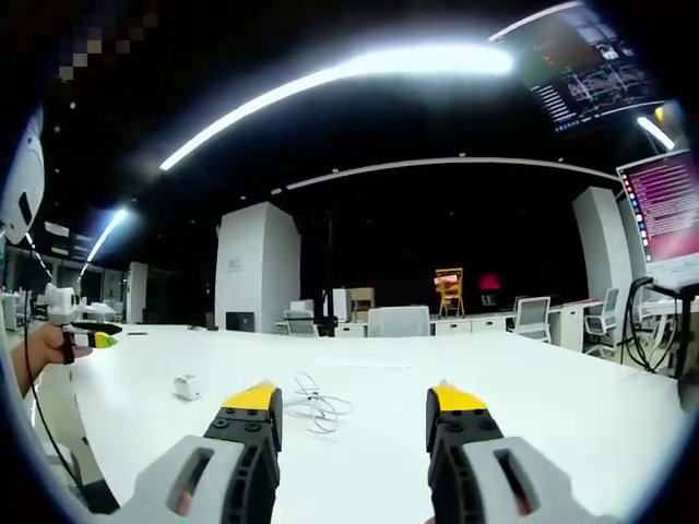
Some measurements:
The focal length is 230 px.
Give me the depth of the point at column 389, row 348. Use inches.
Around 31.6 inches.

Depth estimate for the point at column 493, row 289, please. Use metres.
Around 3.289 metres.

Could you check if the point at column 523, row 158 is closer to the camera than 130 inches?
Yes.

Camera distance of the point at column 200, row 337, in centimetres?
Around 96.7 centimetres.

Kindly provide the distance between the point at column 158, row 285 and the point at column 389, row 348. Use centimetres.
Around 497.2 centimetres.

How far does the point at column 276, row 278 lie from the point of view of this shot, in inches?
Around 129.8 inches.

